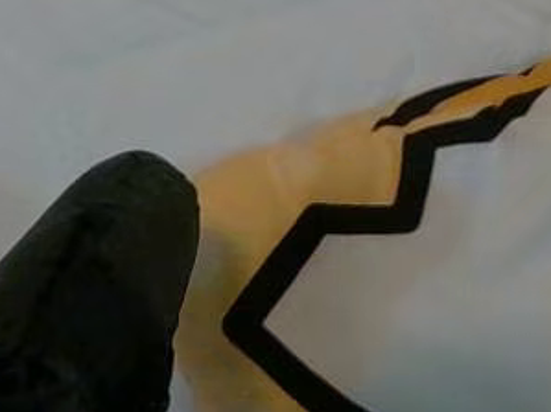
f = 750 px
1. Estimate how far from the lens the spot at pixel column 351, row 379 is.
13.7 cm
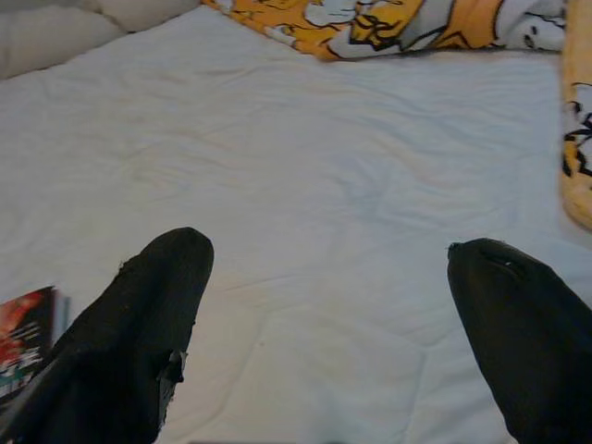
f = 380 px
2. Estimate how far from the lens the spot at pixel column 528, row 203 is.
34.3 cm
